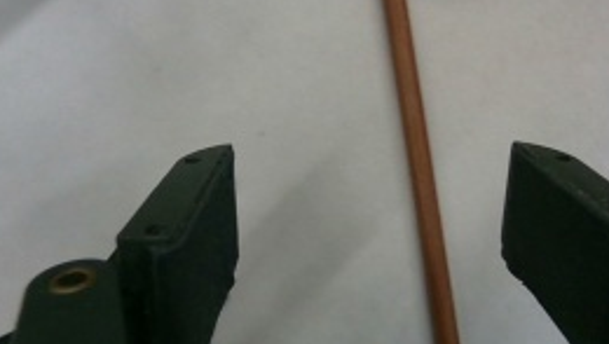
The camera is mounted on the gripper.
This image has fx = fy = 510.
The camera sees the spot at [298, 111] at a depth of 15 cm.
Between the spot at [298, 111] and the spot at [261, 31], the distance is 3 cm.
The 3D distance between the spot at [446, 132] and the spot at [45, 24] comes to 12 cm.
